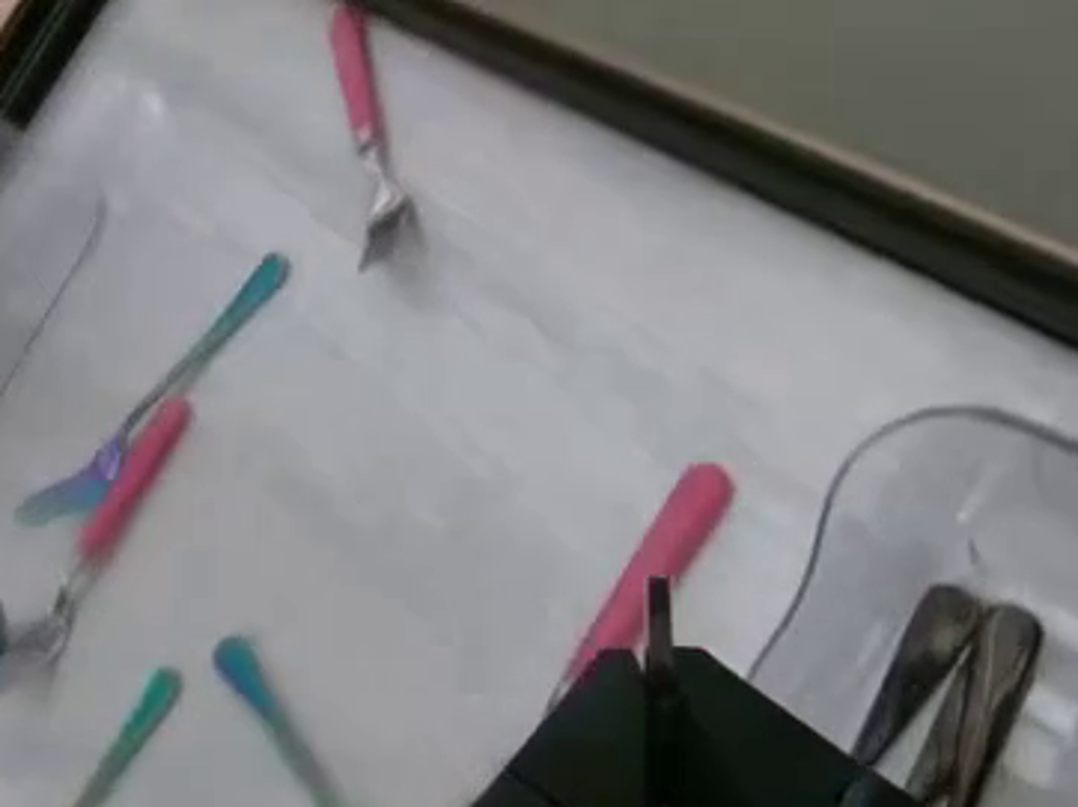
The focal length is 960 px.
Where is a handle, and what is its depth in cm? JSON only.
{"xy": [168, 424], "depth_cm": 51.6}
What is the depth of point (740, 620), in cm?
34.8
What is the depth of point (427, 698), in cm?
40.2
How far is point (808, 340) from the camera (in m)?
0.363
